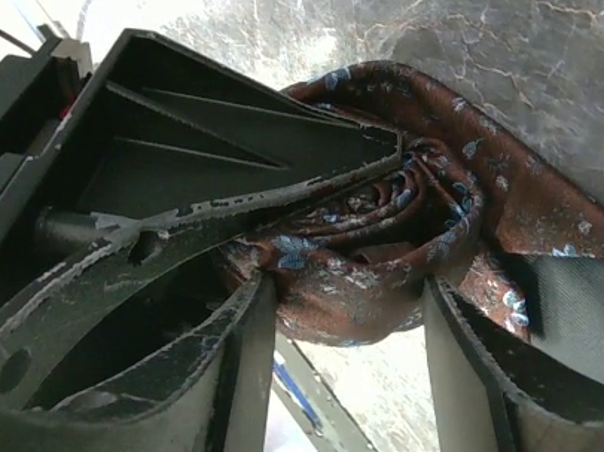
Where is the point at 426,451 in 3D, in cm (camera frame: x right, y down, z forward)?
(6.2, 11.2, 28.7)

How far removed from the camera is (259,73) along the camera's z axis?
24.6 cm

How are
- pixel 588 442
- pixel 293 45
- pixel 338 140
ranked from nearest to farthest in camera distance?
pixel 588 442, pixel 338 140, pixel 293 45

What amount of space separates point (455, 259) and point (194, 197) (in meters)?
0.068

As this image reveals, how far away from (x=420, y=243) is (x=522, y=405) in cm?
8.5

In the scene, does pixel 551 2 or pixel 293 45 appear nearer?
pixel 551 2

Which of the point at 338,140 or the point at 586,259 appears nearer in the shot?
the point at 586,259

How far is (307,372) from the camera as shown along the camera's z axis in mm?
394

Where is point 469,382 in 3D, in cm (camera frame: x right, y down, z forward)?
(2.5, 2.3, 8.6)

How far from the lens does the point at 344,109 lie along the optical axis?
0.175m

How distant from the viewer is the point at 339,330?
0.486ft

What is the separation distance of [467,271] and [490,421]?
0.088 m

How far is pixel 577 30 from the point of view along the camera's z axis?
11.2 centimetres

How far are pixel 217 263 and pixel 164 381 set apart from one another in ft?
0.225

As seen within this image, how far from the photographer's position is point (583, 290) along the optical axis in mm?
139

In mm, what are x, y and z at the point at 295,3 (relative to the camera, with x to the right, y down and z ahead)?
(-2, -76, 197)

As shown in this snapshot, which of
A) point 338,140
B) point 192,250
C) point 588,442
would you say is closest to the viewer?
point 588,442

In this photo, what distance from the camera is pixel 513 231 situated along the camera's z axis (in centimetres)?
14.7

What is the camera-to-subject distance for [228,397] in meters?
0.089

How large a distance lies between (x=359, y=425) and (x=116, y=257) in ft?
0.902

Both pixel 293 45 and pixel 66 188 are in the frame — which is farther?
pixel 293 45

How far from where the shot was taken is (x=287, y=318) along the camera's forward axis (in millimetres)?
154

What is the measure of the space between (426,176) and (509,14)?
0.047 meters
